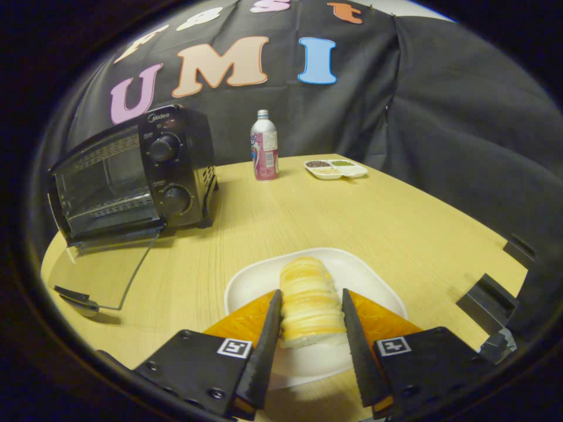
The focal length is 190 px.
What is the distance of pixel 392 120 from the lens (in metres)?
0.668

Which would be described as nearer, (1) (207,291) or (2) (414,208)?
(1) (207,291)

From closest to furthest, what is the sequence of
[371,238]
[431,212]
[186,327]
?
1. [186,327]
2. [371,238]
3. [431,212]

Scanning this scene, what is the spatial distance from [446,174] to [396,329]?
714 millimetres

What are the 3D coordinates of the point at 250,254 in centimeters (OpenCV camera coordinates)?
(-4.0, 6.1, 23.1)

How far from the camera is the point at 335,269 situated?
0.185m

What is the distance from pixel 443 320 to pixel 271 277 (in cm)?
18.6

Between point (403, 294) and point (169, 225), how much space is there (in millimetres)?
322

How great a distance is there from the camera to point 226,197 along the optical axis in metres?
0.408

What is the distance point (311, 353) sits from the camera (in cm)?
9.9

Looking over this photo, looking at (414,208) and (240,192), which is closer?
(414,208)

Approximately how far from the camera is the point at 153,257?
229mm

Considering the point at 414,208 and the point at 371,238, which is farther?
the point at 414,208

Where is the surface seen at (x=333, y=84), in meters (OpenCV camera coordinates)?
(0.175, -0.581, 0.577)

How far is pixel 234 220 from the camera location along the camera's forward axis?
1.031 feet

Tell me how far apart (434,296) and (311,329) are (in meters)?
0.149

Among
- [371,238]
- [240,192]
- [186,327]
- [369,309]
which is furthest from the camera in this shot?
[240,192]

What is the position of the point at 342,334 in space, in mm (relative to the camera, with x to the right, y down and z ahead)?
(34, 88, 91)

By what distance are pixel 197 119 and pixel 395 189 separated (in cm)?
43.9

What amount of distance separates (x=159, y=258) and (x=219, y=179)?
365 mm

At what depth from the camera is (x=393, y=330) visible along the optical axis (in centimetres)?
6.7

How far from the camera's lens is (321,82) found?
0.570m

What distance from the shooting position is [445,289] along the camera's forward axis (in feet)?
0.446
